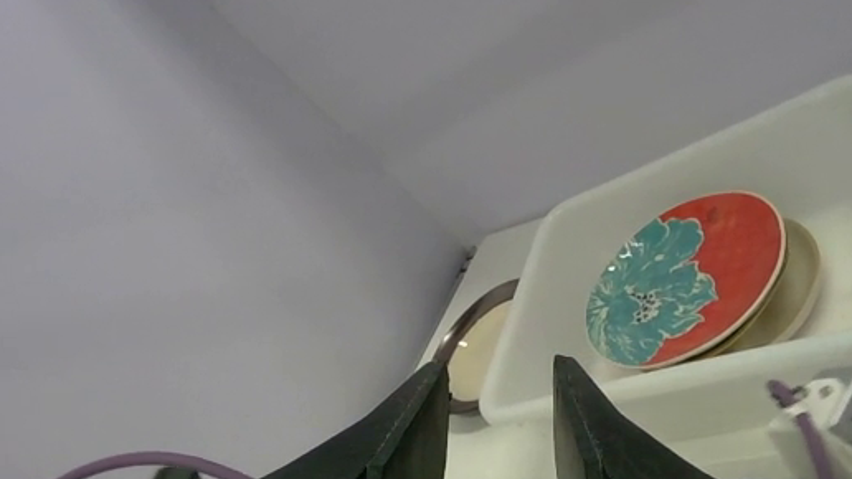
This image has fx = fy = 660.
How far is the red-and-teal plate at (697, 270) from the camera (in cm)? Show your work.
True size ≈ 20.2 cm
Edges: (609, 358), (767, 201)
Size in pixels = √((767 − 609)² + (358 − 201)²) = 223 px
Distance = focal length × true size ÷ size in pixels = 660 × 20.2 ÷ 223 = 59.8 cm
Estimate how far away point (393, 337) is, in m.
1.08
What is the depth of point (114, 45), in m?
0.84
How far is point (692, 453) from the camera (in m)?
0.58
